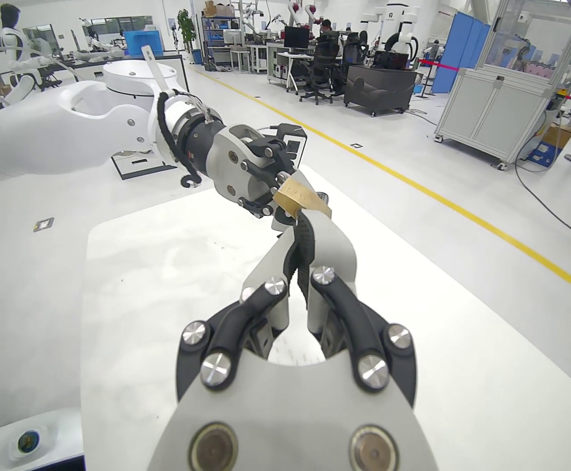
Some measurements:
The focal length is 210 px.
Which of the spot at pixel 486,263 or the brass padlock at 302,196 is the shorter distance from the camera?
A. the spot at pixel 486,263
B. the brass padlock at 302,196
B
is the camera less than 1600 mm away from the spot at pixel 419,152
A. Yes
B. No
B
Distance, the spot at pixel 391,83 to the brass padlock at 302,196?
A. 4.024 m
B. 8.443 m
A
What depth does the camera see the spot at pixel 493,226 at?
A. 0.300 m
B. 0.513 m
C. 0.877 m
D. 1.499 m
D
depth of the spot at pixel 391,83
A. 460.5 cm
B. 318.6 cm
B
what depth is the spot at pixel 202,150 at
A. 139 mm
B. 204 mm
B
